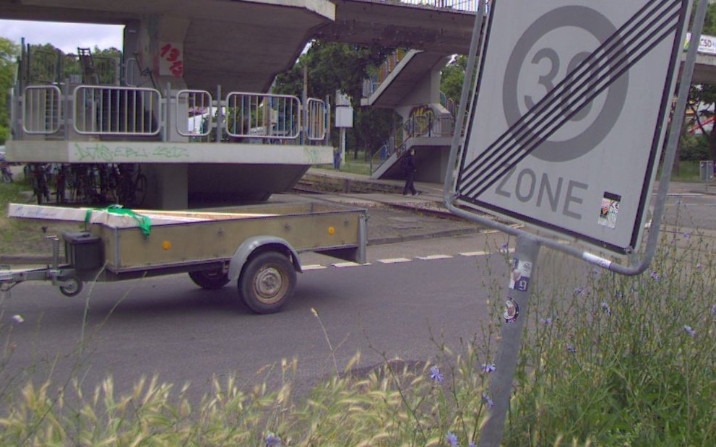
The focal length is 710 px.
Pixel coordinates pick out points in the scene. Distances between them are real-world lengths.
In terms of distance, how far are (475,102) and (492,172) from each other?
0.87 ft

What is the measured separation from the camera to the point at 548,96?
2.42 meters

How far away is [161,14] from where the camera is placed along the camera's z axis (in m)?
14.3

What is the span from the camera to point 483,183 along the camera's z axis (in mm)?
2618

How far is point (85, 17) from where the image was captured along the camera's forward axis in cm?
2188

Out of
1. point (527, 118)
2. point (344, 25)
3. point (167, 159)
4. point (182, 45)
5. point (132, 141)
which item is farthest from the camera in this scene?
point (344, 25)

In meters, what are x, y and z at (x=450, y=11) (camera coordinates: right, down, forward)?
(3.14, -6.93, 23.59)

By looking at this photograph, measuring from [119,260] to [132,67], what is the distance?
13.0m

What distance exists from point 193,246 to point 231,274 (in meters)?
1.53

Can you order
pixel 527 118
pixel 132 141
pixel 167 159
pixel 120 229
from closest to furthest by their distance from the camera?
pixel 527 118, pixel 120 229, pixel 132 141, pixel 167 159

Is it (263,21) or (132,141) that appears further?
(263,21)

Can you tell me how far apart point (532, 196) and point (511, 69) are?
452 mm

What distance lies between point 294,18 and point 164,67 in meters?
2.95

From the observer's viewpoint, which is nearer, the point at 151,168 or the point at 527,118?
the point at 527,118

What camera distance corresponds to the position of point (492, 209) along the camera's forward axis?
261 cm

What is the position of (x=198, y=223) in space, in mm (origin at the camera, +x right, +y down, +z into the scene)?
(-1450, -4, 6540)

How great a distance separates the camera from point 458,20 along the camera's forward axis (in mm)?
24823

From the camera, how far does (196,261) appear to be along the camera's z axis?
6.66 m

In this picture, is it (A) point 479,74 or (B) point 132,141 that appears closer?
(A) point 479,74

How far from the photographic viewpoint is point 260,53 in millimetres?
16503

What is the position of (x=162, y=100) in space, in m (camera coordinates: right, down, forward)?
(-3.42, -2.08, 12.38)

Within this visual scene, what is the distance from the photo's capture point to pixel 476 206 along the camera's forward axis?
267cm

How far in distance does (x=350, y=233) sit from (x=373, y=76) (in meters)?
34.4
